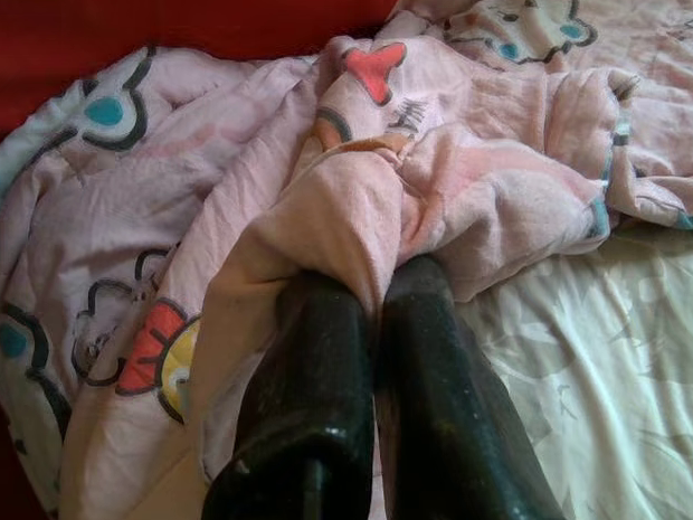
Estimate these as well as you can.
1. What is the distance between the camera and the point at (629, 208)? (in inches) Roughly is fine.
15 in
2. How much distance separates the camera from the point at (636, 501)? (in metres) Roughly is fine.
0.28 m
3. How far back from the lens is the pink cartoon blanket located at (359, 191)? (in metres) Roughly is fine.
0.08 m
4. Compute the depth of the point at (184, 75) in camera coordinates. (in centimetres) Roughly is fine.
39 cm
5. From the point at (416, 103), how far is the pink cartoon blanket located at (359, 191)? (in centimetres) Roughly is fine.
31 cm
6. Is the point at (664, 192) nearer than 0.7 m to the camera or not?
Yep
